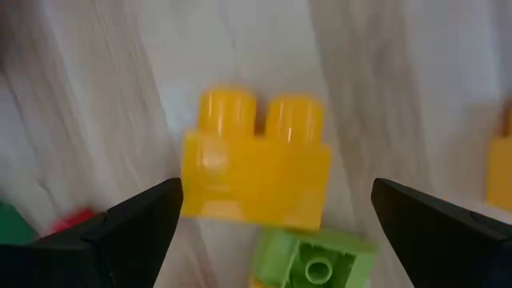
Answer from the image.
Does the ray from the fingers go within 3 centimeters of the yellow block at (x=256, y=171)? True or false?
True.
